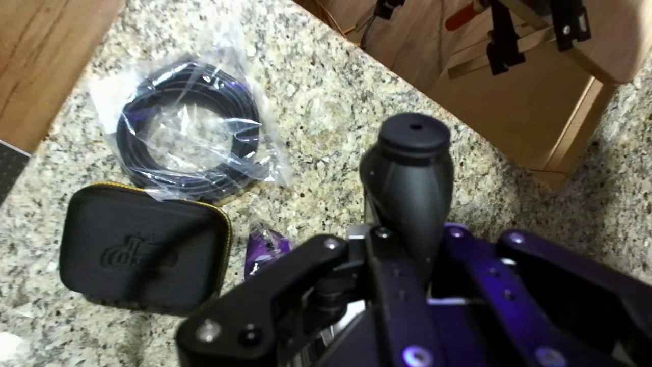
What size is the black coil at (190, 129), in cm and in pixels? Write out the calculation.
True size ≈ 12.4 cm
Edge pixels: (119, 119), (258, 139)
Apparent size = sqrt((258 - 119)^2 + (139 - 119)^2) = 140 px
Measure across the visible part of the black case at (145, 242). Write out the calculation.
True size ≈ 9.6 cm
Edge pixels: (132, 305), (155, 200)
Apparent size = sqrt((155 - 132)^2 + (305 - 200)^2) = 107 px
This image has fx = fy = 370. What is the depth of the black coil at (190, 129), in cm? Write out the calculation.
Depth = focal length * true size / apparent size = 370 * 12.4 / 140 = 32.8 cm
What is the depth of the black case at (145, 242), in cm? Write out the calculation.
Depth = focal length * true size / apparent size = 370 * 9.6 / 107 = 33.2 cm
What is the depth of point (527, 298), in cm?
8.9
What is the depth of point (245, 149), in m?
0.363
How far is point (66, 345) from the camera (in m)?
0.374
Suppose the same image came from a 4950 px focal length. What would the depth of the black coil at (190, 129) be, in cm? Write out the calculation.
Depth = focal length * true size / apparent size = 4950 * 12.4 / 140 = 438.4 cm
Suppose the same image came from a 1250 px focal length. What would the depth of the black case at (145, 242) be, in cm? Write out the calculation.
Depth = focal length * true size / apparent size = 1250 * 9.6 / 107 = 112.1 cm
